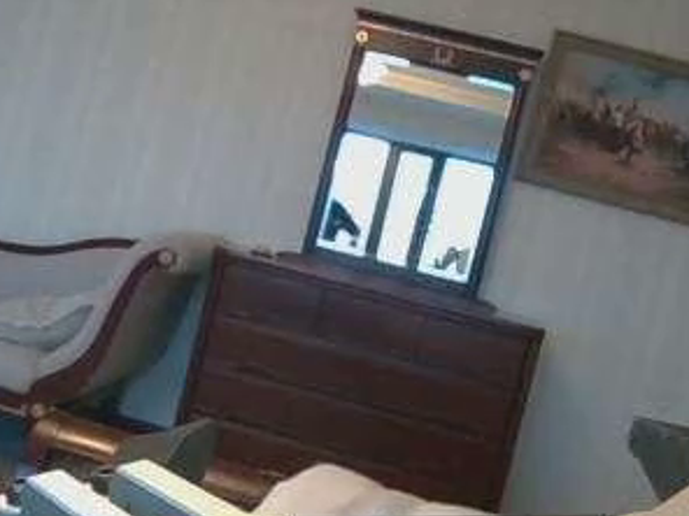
Please report the distance between the lens and point [294, 194]. Report lengths in cm. Round it. Format: JSON
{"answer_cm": 366}

Please report the distance between the lens and point [108, 400]. Report lengths in cm. Round it. Format: JSON
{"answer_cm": 349}

Please report the distance between the lens and point [117, 389]. Report lengths in cm. Round it. Format: JSON
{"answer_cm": 346}

Please report the distance between the lens and point [15, 133]. Report lengths in cm. Round it. Format: JSON
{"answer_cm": 377}

Please report the distance between the lens and point [112, 184]. Report lengths in cm. Round it. Format: JSON
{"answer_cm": 373}

Please report the distance between the lens and point [548, 138]. Report lengths in cm. Round it. Format: JSON
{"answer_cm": 356}

